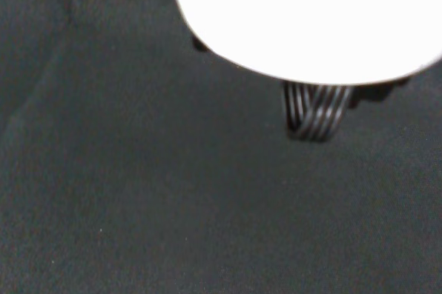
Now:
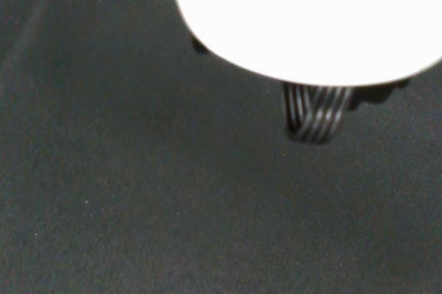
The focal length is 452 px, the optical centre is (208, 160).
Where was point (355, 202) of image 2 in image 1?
[351, 226]
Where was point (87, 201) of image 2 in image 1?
[101, 230]
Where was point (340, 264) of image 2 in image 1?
[339, 285]
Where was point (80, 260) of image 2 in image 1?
[94, 285]
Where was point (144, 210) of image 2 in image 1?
[154, 237]
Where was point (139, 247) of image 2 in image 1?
[150, 272]
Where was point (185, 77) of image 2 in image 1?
[191, 113]
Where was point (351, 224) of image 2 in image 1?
[348, 246]
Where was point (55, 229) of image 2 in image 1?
[71, 257]
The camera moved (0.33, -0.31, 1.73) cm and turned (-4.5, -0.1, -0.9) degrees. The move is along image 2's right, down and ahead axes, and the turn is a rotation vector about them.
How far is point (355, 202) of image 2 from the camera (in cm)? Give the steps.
Same point in image 1: (351, 226)
Lens distortion: small
Corrected for the turn = (351, 226) rotated by (4.5, 0.1, 0.9) degrees = (350, 192)
Shift in y = 192 - 202 = -10 px
Pixels from centre = 192 - 160 = 32 px
Depth = (focal length * move down - pixels from centre * move ahead) / shift = (452 * (-0.31) - 32 * 1.73) / (-10) = (-140.12 - 55.36) / (-10) = -195.48 / (-10) = 19.5 cm
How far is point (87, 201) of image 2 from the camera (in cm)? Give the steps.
Same point in image 1: (101, 230)
Lens distortion: small
Corrected for the turn = (101, 230) rotated by (4.5, 0.1, 0.9) degrees = (102, 192)
Shift in x = 102 - 87 = 15 px
Pixels from centre = 102 - 208 = -106 px
Depth = (focal length * move right - pixels from centre * move ahead) / shift = (452 * 0.33 - (-106) * 1.73) / 15 = (149.16 - (-183.38)) / 15 = 332.54 / 15 = 22.2 cm
